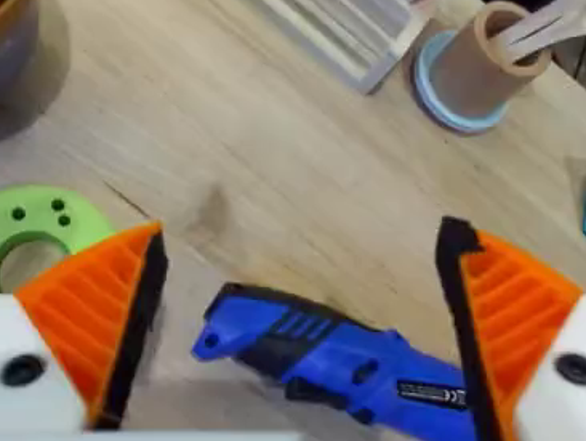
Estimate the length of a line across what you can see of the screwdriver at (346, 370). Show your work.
Real size ≈ 4.8 cm
Opposite edges: (333, 408), (363, 324)
Apparent size = sqrt((363 - 333)^2 + (408 - 324)^2) = 89 px
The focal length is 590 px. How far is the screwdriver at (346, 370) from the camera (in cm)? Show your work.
Depth = focal length * real size / apparent size = 590 * 4.8 / 89 = 31.8 cm
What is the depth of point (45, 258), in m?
0.305
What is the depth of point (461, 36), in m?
0.382
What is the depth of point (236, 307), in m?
0.303
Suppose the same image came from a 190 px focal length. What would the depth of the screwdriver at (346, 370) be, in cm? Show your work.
Depth = focal length * real size / apparent size = 190 * 4.8 / 89 = 10.2 cm
